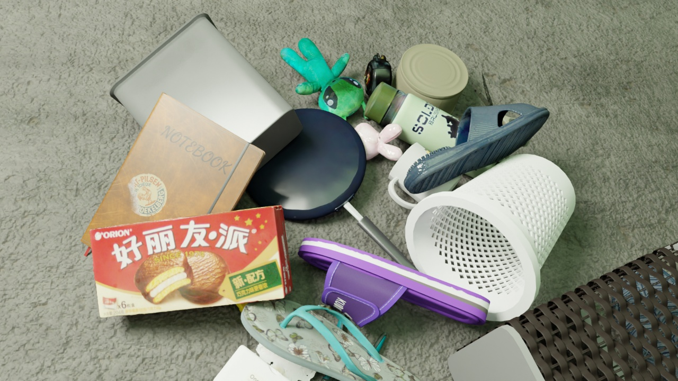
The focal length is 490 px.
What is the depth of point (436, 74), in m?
0.848
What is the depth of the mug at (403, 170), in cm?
77.4
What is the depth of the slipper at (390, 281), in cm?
64.8
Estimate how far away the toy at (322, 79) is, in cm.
85.5
